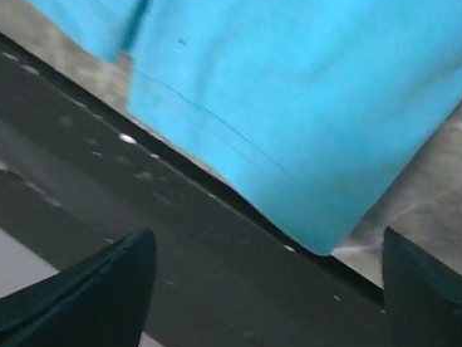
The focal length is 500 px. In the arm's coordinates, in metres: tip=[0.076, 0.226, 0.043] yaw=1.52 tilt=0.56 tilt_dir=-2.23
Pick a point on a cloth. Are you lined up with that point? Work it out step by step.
Cloth: at (305, 27)
Where the gripper would land: (293, 210)
Offset right in the picture ≈ 0.000 m
Offset up in the picture ≈ 0.058 m
Picture right, in the arm's axes = (cos(yaw), sin(yaw)) = (cos(1.52), sin(1.52)) = (0.051, 0.999)
Picture up, in the arm's axes = (-sin(yaw), cos(yaw)) = (-0.999, 0.051)
Move = offset right · picture right + offset up · picture up = 0.000 · (0.051, 0.999) + 0.058 · (-0.999, 0.051) = (-0.058, 0.003) m
Target = tip + move = (0.076, 0.226) + (-0.058, 0.003) = (0.018, 0.229) m
Length of the move = √((-0.058)² + 0.003²) = 0.058 m
Lined up (within 0.02 m)? 0.058 ≥ 0.02, so no
